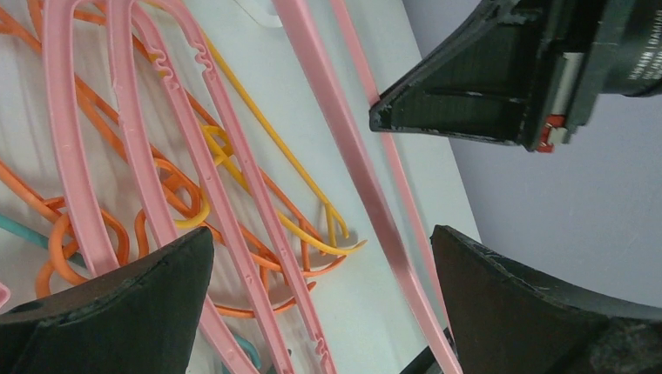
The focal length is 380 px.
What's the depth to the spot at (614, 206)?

676 millimetres

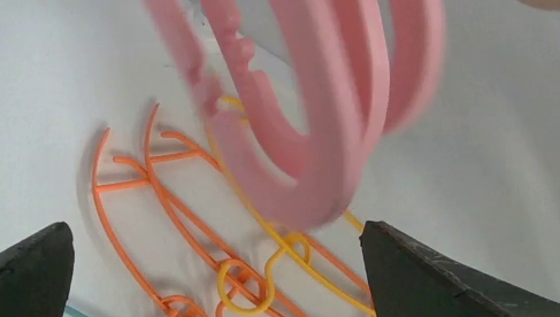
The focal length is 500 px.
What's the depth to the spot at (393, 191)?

607 millimetres

